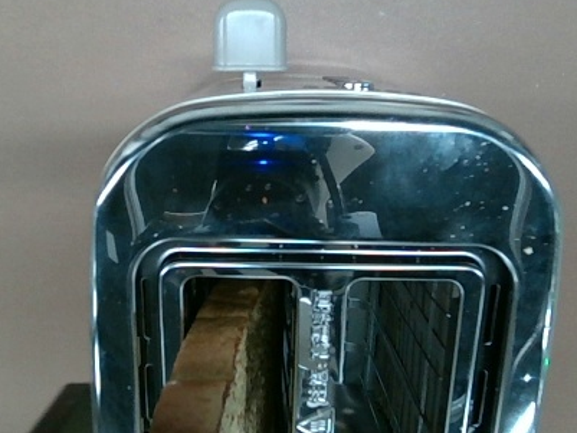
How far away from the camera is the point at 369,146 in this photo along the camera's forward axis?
0.165 m

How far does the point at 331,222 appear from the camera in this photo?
17.0 cm

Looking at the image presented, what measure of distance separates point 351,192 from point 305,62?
0.617ft

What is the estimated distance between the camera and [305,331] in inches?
7.17

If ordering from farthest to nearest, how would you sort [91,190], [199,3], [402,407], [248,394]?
1. [91,190]
2. [199,3]
3. [402,407]
4. [248,394]

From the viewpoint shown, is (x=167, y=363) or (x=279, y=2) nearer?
(x=167, y=363)

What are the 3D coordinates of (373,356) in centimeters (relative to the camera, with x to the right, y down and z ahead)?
(3.3, 5.6, 22.8)

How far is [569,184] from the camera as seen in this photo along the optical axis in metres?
0.366

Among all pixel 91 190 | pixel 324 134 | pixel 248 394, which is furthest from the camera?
pixel 91 190

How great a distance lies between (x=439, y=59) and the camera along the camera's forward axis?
339 millimetres

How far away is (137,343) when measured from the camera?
0.583 ft

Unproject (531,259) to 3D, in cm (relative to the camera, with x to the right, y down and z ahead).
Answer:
(7.5, 1.3, 17.8)

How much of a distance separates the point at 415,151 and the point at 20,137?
26.9 centimetres

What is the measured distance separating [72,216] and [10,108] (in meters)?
0.078

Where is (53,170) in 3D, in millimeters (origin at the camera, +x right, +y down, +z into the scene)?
(-150, -29, 344)

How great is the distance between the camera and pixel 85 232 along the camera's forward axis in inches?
14.04

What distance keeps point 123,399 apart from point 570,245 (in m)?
0.310

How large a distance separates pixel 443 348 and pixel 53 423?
125 mm

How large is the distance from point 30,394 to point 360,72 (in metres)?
0.316

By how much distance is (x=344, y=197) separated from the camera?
0.168m

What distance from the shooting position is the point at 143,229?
0.551 feet

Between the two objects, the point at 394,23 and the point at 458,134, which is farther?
the point at 394,23

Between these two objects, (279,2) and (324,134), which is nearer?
(324,134)
